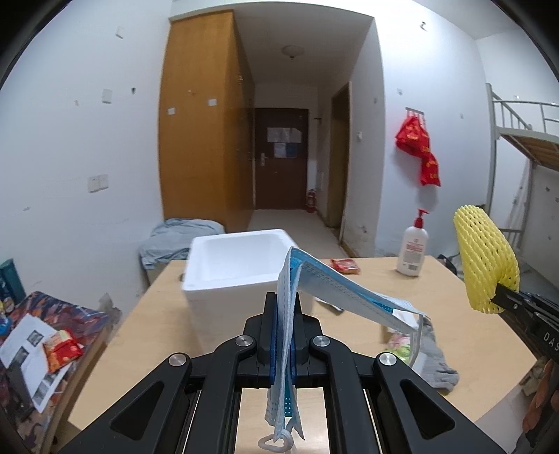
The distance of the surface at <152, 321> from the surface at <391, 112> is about 76 inches.
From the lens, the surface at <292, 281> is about 4 inches away.
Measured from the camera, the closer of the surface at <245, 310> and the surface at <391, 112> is the surface at <245, 310>.
